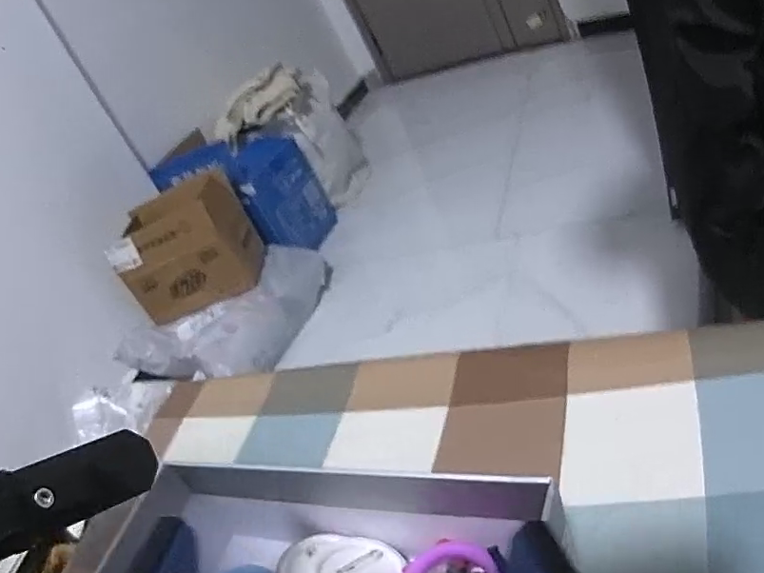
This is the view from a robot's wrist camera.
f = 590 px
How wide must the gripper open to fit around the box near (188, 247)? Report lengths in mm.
Maybe 293 millimeters.
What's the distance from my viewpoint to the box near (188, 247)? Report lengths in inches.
44.0 inches.
